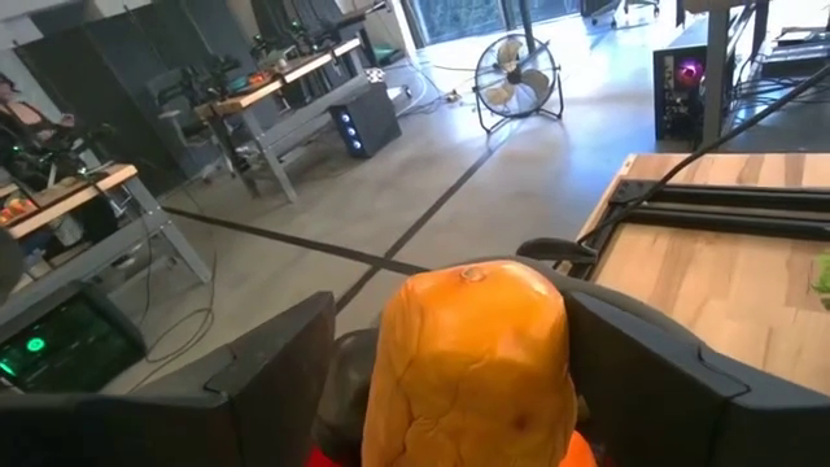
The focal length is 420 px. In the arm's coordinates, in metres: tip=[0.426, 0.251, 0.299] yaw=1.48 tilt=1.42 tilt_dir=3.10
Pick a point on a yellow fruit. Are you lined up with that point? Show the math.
Yellow fruit: pixel (474, 396)
Spot straight below the gripper: (456, 310)
Offset right in the image ≈ 0.001 m
Offset up in the image ≈ -0.024 m
Image right, in the arm's axes = (cos(yaw), sin(yaw)) = (cos(1.48), sin(1.48)) = (0.091, 0.996)
Image up, in the arm's axes = (-sin(yaw), cos(yaw)) = (-0.996, 0.091)
Move = offset right × image right + offset up × image up = 0.001 × (0.091, 0.996) + (-0.024) × (-0.996, 0.091) = (0.024, -0.001) m
New position = tip + move = (0.426, 0.251) + (0.024, -0.001) = (0.450, 0.250) m
Length of the move = √(0.024² + (-0.001)²) = 0.024 m
Lined up (within 0.02 m)? 0.024 ≥ 0.02, so no
